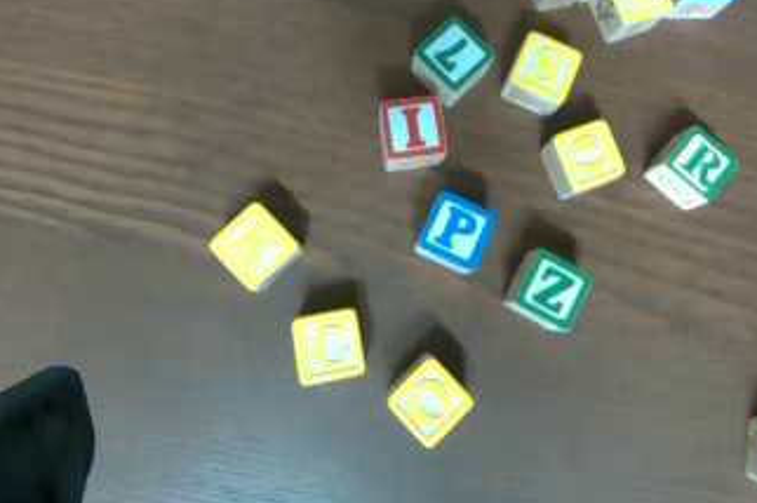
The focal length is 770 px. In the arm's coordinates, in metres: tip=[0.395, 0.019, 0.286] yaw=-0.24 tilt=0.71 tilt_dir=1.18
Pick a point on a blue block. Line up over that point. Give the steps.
Blue block: pixel (461, 224)
Where the gripper would land: (370, 352)
Gap right in the picture ≈ 0.040 m
Gap up in the picture ≈ 0.060 m
Picture right, in the arm's axes = (cos(yaw), sin(yaw)) = (cos(-0.24), sin(-0.24)) = (0.971, -0.238)
Picture up, in the arm's axes = (-sin(yaw), cos(yaw)) = (0.238, 0.971)
Move = gap right × picture right + gap up × picture up = 0.040 × (0.971, -0.238) + 0.060 × (0.238, 0.971) = (0.053, 0.049) m
New position = tip + move = (0.395, 0.019) + (0.053, 0.049) = (0.448, 0.068) m
Length of the move = √(0.053² + 0.049²) = 0.072 m
Lined up before the move (within 0.02 m)? 0.072 ≥ 0.02, so no
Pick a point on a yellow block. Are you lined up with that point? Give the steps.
Yellow block: pixel (252, 245)
Where the gripper would land: (370, 352)
Gap right in the picture ≈ -0.057 m
Gap up in the picture ≈ 0.047 m
Picture right, in the arm's axes = (cos(yaw), sin(yaw)) = (cos(-0.24), sin(-0.24)) = (0.971, -0.238)
Picture up, in the arm's axes = (-sin(yaw), cos(yaw)) = (0.238, 0.971)
Move = gap right × picture right + gap up × picture up = -0.057 × (0.971, -0.238) + 0.047 × (0.238, 0.971) = (-0.044, 0.059) m
New position = tip + move = (0.395, 0.019) + (-0.044, 0.059) = (0.351, 0.078) m
Length of the move = √((-0.044)² + 0.059²) = 0.074 m
Lined up (within 0.02 m)? 0.074 ≥ 0.02, so no
